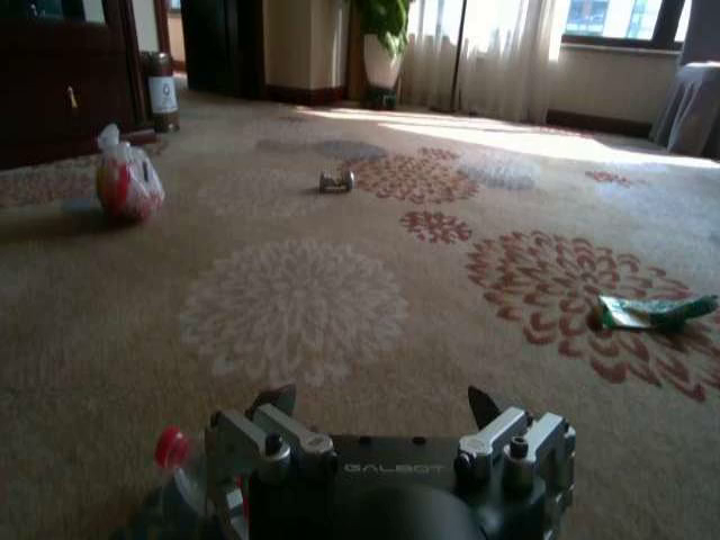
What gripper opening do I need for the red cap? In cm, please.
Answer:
~3.6 cm
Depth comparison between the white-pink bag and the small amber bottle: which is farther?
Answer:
the small amber bottle
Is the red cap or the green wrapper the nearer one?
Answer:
the red cap
